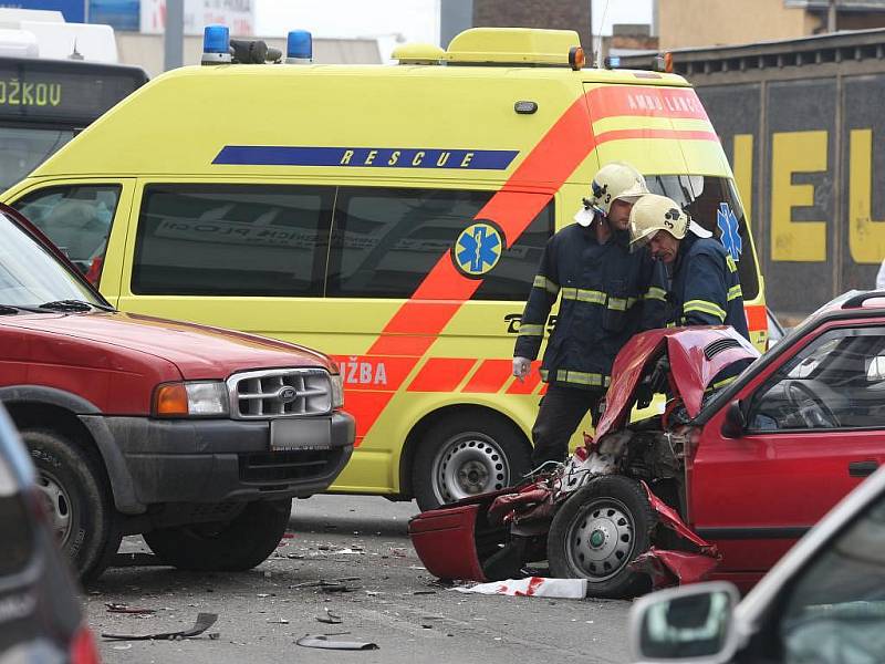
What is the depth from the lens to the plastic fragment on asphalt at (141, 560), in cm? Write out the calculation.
Edge pixels: (110, 566), (165, 564)
Real size parallel to the image plane ≈ 26.5 cm
Size in pixels = √((165 - 110)² + (566 - 564)²) = 55 px
Focal length ≈ 3660 px
Depth = focal length · real size / size in pixels = 3660 · 26.5 / 55 = 1763.5 cm
